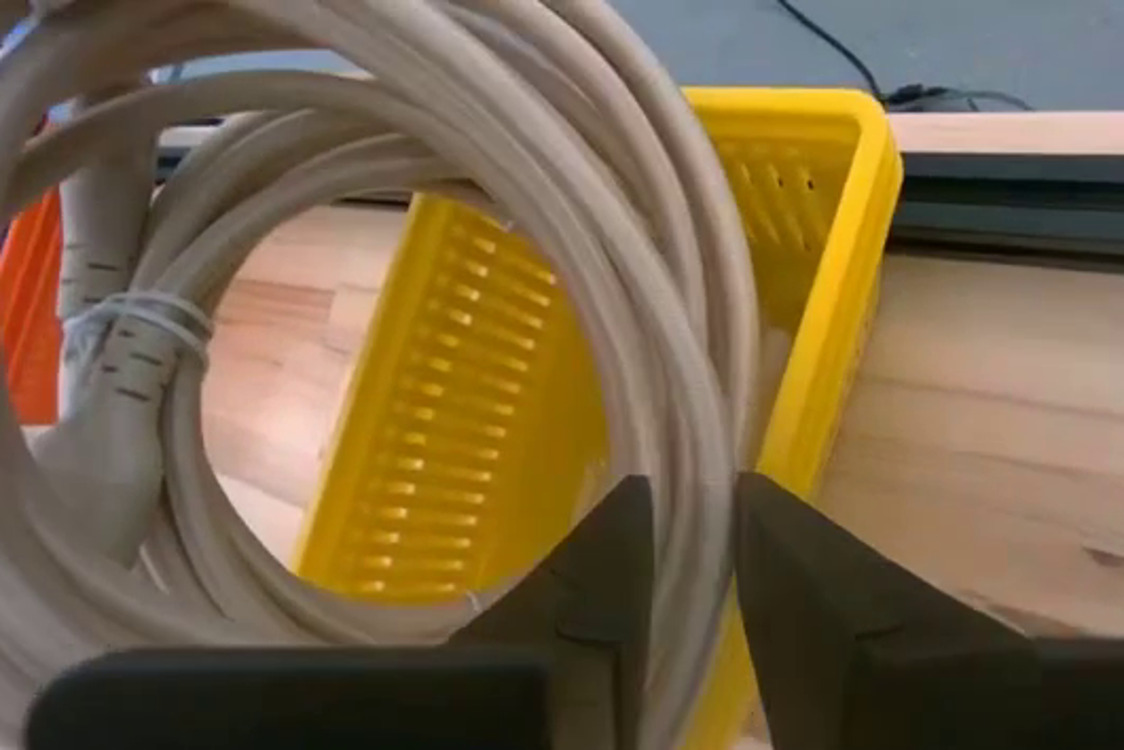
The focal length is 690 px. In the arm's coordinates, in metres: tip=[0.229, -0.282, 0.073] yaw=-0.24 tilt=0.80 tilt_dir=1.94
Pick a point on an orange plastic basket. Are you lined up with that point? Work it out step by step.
Orange plastic basket: pixel (30, 255)
Spot straight below the gripper: (695, 502)
Gap right in the image ≈ -0.340 m
Gap up in the image ≈ 0.133 m
Image right, in the arm's axes = (cos(yaw), sin(yaw)) = (cos(-0.24), sin(-0.24)) = (0.971, -0.238)
Image up, in the arm's axes = (-sin(yaw), cos(yaw)) = (0.238, 0.971)
Move = gap right × image right + gap up × image up = -0.340 × (0.971, -0.238) + 0.133 × (0.238, 0.971) = (-0.298, 0.210) m
Goal = tip + move = (0.229, -0.282) + (-0.298, 0.210) = (-0.069, -0.072) m
Length of the move = √((-0.298)² + 0.210²) = 0.365 m
Lined up (within 0.02 m)? 0.365 ≥ 0.02, so no
